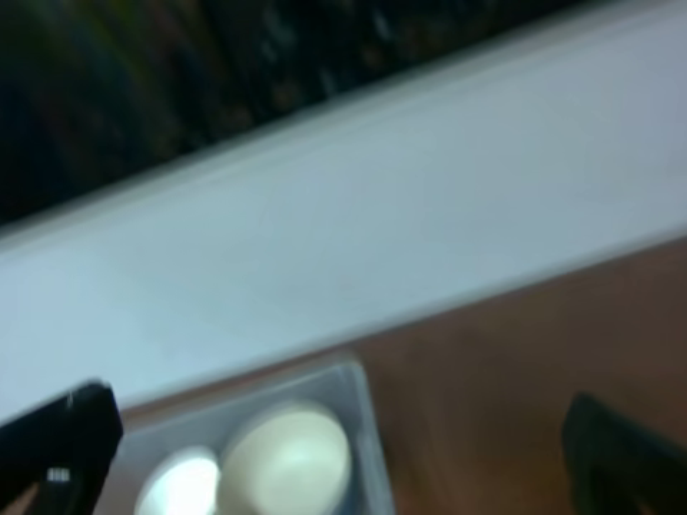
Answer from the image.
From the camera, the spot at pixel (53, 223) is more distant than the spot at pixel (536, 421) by 3 inches.
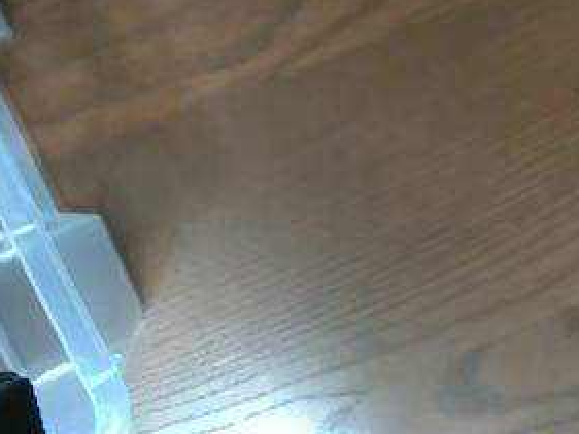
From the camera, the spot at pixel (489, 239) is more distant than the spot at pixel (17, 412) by 10 inches.
